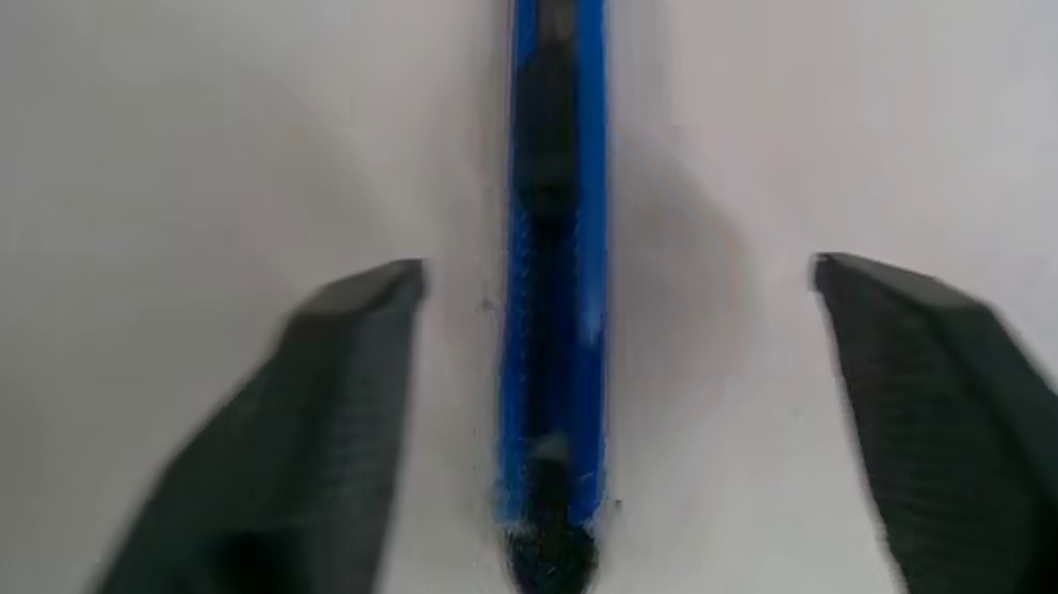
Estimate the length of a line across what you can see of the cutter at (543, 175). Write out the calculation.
Real size: about 1.4 cm
Edges: (509, 175), (607, 176)
Size in the image = sqrt((607 - 509)^2 + (176 - 175)^2) = 98 px
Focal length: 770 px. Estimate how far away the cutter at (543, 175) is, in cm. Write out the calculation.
Depth = focal length * real size / size in the image = 770 * 1.4 / 98 = 11.0 cm
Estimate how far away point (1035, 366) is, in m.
0.070
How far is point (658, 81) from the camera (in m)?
0.128
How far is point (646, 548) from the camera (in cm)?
10.7
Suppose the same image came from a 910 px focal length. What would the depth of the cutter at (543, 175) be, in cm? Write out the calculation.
Depth = focal length * real size / size in the image = 910 * 1.4 / 98 = 13.0 cm
